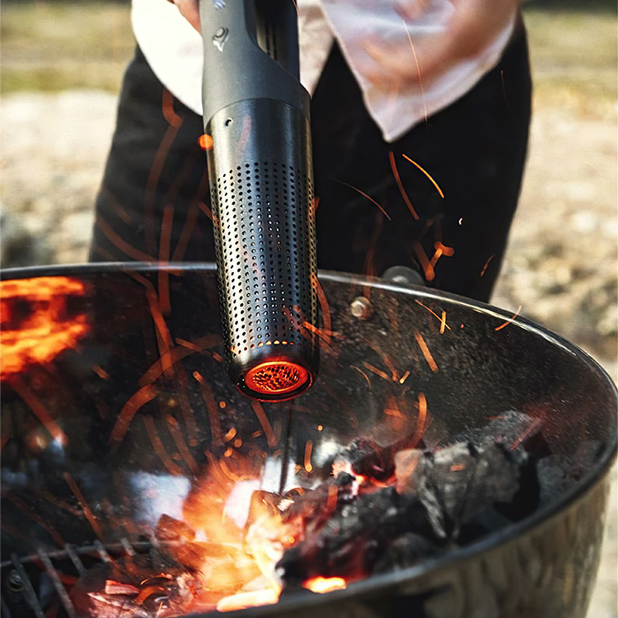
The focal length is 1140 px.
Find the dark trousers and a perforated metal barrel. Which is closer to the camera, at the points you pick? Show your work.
Dark trousers: pixel (344, 166), depth ≈ 95.6 cm
Perforated metal barrel: pixel (265, 245), depth ≈ 65.1 cm
Depths: 65.1 < 95.6
Answer: perforated metal barrel
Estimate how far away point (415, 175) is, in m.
0.95
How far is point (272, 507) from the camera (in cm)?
77.7
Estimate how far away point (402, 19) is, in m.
0.88
